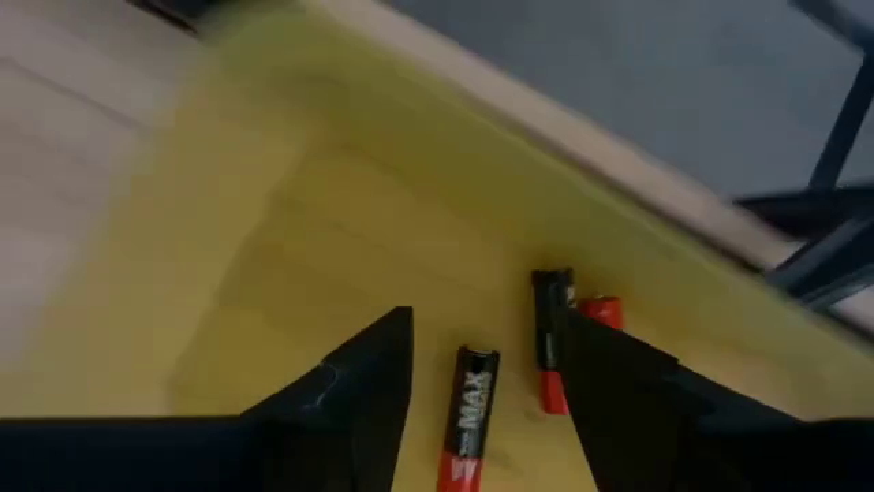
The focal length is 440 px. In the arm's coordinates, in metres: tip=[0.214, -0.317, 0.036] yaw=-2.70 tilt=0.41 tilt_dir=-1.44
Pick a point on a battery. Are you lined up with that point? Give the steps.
Battery: at (474, 380)
Where the gripper would land: (451, 304)
Offset right in the image ~ 0.005 m
Offset up in the image ~ -0.024 m
Image right, in the arm's axes = (cos(yaw), sin(yaw)) = (cos(-2.70), sin(-2.70)) = (-0.904, -0.427)
Image up, in the arm's axes = (-sin(yaw), cos(yaw)) = (0.427, -0.904)
Move = offset right * image right + offset up * image up = 0.005 * (-0.904, -0.427) + (-0.024) * (0.427, -0.904) = (-0.015, 0.020) m
New position = tip + move = (0.214, -0.317) + (-0.015, 0.020) = (0.199, -0.297) m
Length of the move = sqrt((-0.015)**2 + 0.020**2) = 0.025 m
Lined up (within 0.02 m)? 0.025 >= 0.02, so no
